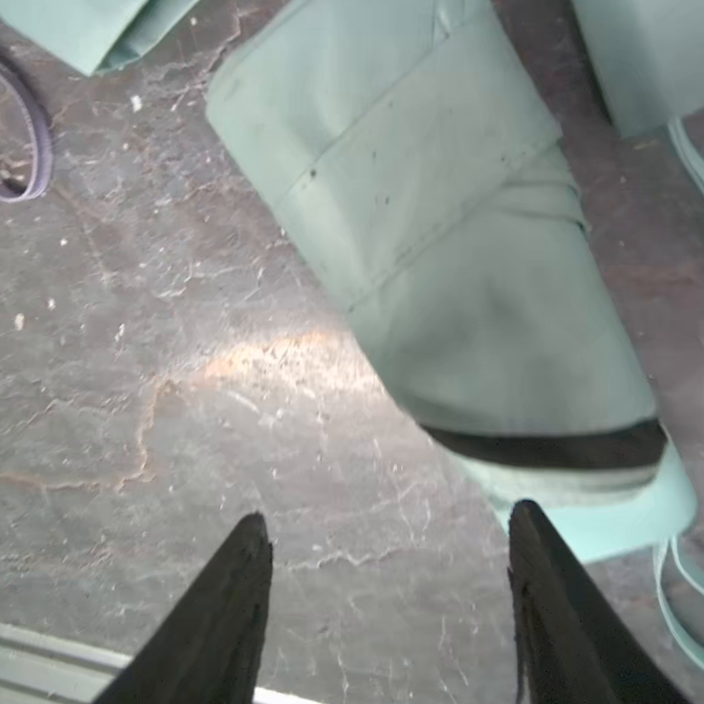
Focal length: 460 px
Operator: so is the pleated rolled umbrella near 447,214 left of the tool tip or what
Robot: no
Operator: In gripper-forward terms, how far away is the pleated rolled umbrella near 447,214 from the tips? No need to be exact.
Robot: about 4 cm
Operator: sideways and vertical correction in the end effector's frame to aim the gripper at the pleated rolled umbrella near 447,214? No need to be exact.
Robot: 1 cm to the right / 6 cm up
